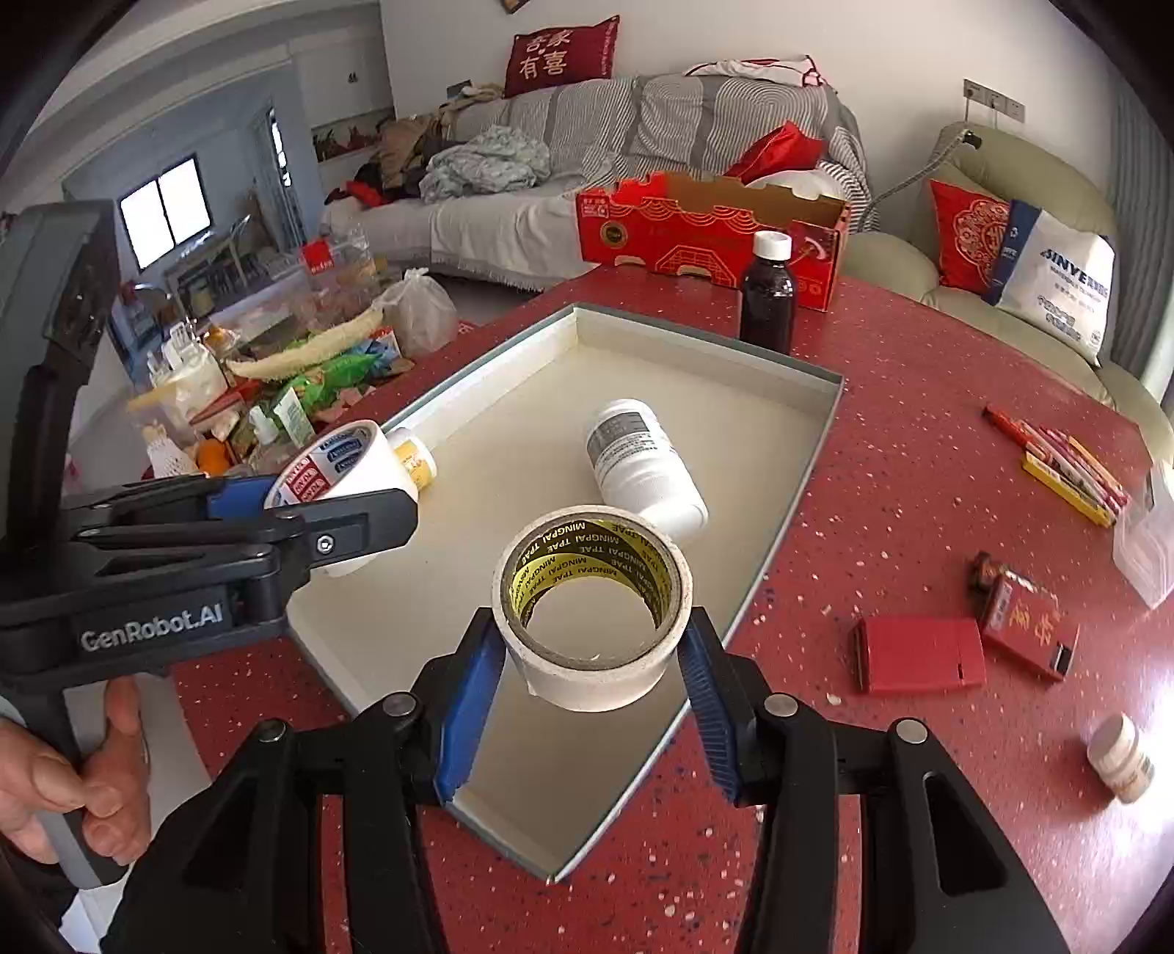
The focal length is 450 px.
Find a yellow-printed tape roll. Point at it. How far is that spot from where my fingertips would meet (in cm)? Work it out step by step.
Where the fingertips would meet: pixel (595, 627), depth ≈ 12.9 cm
Yellow-printed tape roll: pixel (577, 541), depth ≈ 12.1 cm
Forward = object depth - fingertip depth = 12.1 - 12.9 = -0.8 cm
Right of the fingertips ≈ -0.5 cm
Down from the fingertips ≈ -2.6 cm
Distance = √(forward² + right² + down²) = √((-0.8)² + (-0.5)² + (-2.6)²) = 2.8 cm
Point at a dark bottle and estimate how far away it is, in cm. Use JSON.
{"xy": [768, 286], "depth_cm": 25.5}
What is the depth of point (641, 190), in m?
0.52
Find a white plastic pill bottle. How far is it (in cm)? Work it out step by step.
Location: (642, 475)
Edges: (602, 497), (677, 453)
Size in the image = √((677 - 602)² + (497 - 453)²) = 87 px
True size ≈ 3.7 cm
Distance = focal length × true size / size in the image = 450 × 3.7 / 87 = 19.1 cm
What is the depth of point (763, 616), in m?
0.18
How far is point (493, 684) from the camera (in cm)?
9.8
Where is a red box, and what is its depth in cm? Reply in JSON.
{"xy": [670, 223], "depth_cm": 39.7}
